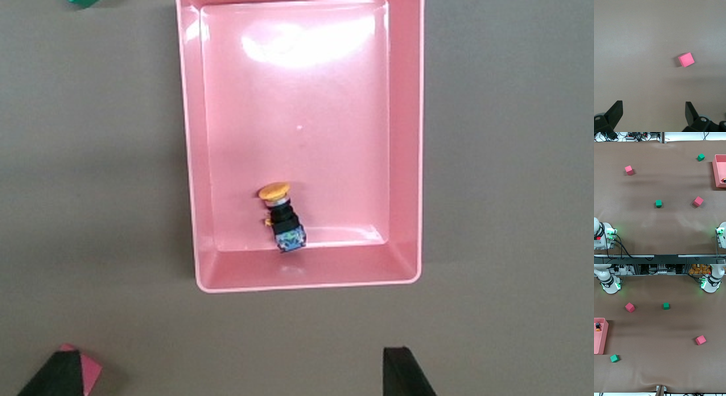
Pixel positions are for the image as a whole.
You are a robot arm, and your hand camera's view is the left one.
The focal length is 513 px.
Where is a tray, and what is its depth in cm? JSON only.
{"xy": [189, 116], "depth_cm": 53.3}
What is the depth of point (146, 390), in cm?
68.5
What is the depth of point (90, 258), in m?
0.649
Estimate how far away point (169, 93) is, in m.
0.610
